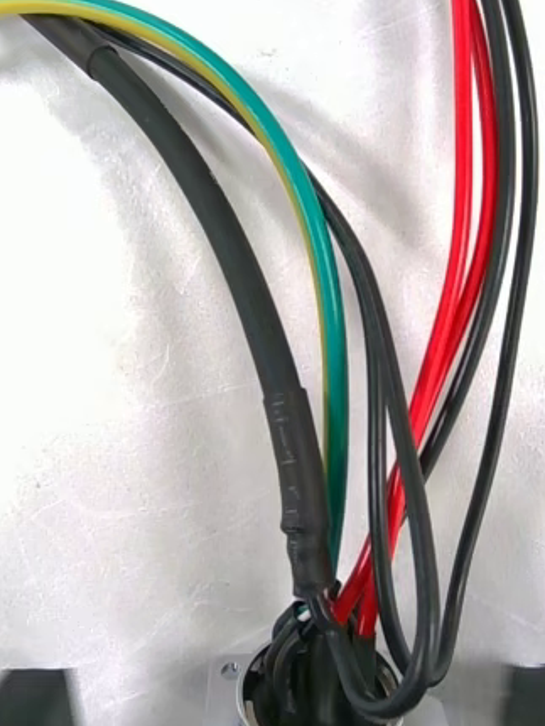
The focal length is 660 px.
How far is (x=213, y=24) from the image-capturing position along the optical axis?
0.115 meters

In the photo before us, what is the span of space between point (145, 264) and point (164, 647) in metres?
0.066

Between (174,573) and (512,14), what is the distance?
4.11 inches

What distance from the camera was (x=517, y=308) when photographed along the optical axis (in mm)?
102

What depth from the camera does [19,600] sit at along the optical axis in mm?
118

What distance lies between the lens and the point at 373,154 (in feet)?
0.360

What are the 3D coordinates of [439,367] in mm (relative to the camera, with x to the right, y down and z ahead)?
(24, 1, 96)

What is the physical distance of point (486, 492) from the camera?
0.102 meters

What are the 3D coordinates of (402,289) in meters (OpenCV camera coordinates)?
(0.021, -0.012, 0.108)

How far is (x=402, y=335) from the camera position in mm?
108

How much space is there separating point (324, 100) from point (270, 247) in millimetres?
26

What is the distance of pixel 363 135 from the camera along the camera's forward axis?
4.33 inches

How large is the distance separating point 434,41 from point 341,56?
15 millimetres

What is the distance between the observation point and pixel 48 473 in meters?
0.118

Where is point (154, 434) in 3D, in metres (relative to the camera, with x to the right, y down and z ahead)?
(-0.020, 0.012, 0.115)

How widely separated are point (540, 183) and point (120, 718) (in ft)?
0.378

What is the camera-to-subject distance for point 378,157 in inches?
4.31

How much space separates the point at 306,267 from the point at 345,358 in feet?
0.063
